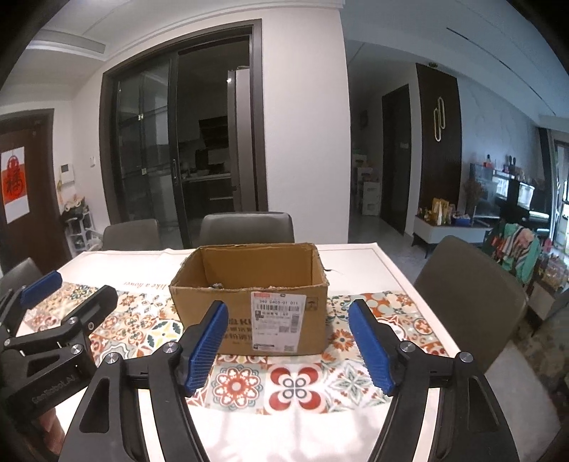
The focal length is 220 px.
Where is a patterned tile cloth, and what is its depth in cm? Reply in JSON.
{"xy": [333, 381], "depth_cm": 28.9}
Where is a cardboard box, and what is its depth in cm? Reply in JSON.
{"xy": [291, 270], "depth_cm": 43.0}
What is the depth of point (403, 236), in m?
2.703
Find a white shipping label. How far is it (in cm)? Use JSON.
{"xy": [277, 315], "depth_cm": 29.8}
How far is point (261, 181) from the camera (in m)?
1.486
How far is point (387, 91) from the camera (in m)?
2.474
